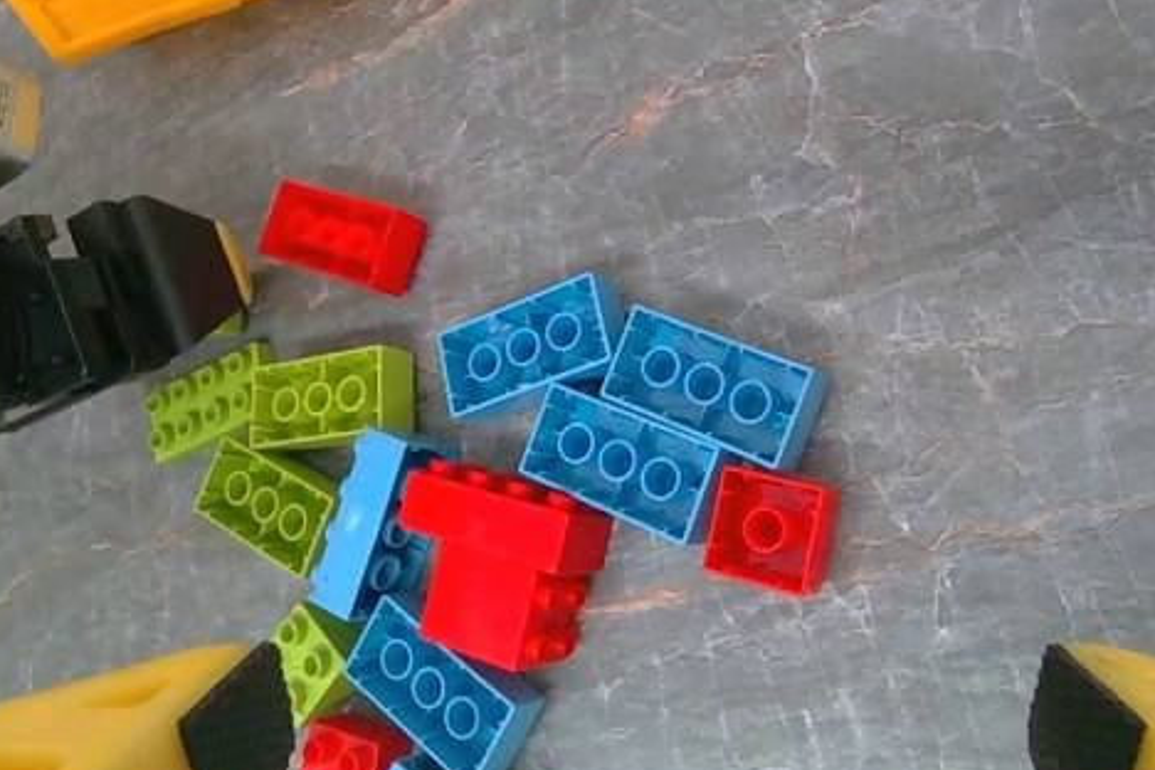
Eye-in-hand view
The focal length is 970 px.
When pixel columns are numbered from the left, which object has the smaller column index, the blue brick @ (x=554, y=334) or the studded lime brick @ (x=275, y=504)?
The studded lime brick

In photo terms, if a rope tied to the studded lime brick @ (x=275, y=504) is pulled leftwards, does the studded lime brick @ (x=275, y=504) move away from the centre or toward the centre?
Away from the centre

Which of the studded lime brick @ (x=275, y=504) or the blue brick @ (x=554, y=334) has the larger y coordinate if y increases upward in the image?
The blue brick

